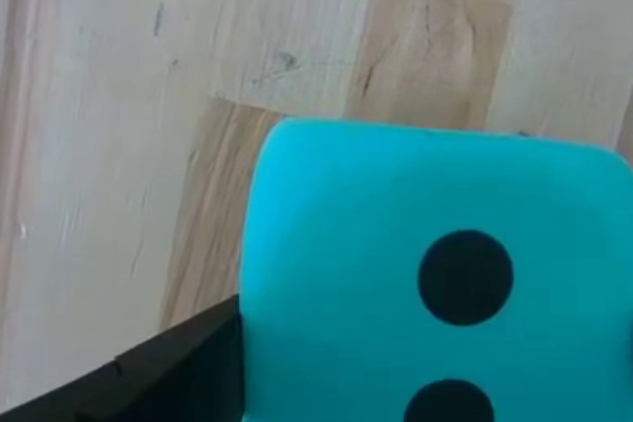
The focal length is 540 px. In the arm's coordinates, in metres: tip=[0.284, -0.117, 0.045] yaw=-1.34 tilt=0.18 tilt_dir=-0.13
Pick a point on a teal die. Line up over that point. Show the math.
Teal die: pixel (447, 278)
Spot straight below the gripper: (444, 312)
Error right in the image: about -0.002 m
Error up in the image: about 0.012 m
Image right, in the arm's axes = (cos(yaw), sin(yaw)) = (cos(-1.34), sin(-1.34)) = (0.229, -0.973)
Image up, in the arm's axes = (-sin(yaw), cos(yaw)) = (0.973, 0.229)
Move = error right * image right + error up * image up = -0.002 * (0.229, -0.973) + 0.012 * (0.973, 0.229) = (0.011, 0.005) m
New position = tip + move = (0.284, -0.117) + (0.011, 0.005) = (0.295, -0.112) m
Distance to move = sqrt(0.011^2 + 0.005^2) = 0.012 m
Already lined up (within 0.02 m)? 0.012 < 0.02, so yes
